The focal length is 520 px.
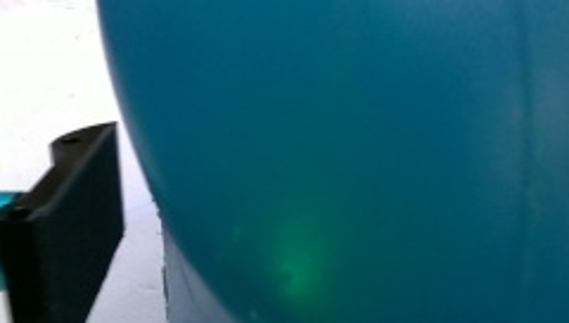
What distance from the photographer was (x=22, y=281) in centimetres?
7.7

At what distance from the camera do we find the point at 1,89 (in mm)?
253

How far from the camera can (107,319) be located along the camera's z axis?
17.9cm

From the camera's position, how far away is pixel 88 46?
0.929 feet
